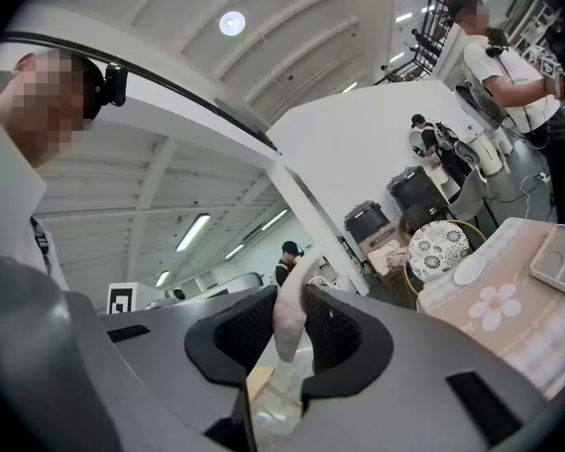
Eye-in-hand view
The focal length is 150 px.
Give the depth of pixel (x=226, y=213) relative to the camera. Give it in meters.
3.239 m, roughly.

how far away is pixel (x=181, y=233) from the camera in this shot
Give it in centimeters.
272.8 cm or so.

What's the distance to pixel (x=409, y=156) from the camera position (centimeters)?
200.3 cm.

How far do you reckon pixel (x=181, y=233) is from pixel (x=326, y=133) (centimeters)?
Roughly 351.8 cm.

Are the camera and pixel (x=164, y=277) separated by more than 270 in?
Nope

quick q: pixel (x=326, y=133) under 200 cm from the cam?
Nope

